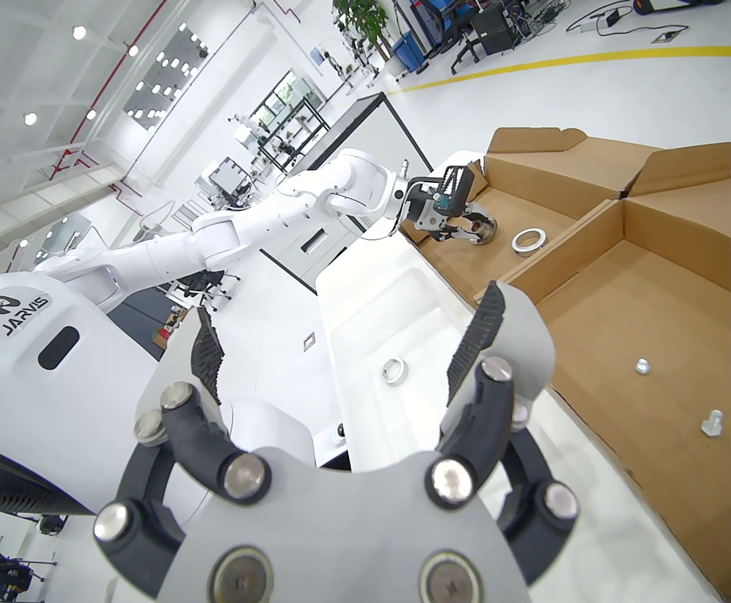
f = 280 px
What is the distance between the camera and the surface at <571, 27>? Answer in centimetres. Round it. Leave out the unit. 202
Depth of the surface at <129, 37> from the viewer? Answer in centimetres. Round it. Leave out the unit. 395
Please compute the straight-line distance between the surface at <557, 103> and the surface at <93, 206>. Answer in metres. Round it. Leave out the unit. 7.10
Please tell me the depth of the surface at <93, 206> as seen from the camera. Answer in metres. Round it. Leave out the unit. 5.09
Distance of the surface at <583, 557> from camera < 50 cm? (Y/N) Y
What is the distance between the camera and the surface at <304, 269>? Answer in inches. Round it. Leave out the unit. 47
